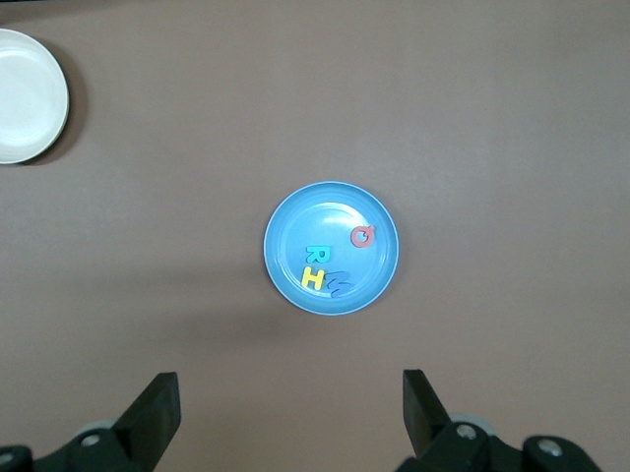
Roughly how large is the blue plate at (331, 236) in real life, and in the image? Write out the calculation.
Real size ≈ 19.7 cm
Opposite edges: (264, 248), (398, 248)
Size in the image = 398 - 264 = 134 px
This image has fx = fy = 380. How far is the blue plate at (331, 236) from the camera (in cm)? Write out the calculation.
Depth = focal length · real size / size in the image = 380 · 19.7 / 134 = 55.9 cm
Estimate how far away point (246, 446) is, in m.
0.60
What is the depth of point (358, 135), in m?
0.57
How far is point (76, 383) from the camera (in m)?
0.61
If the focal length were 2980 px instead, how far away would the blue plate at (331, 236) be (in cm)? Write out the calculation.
Depth = focal length · real size / size in the image = 2980 · 19.7 / 134 = 438.1 cm
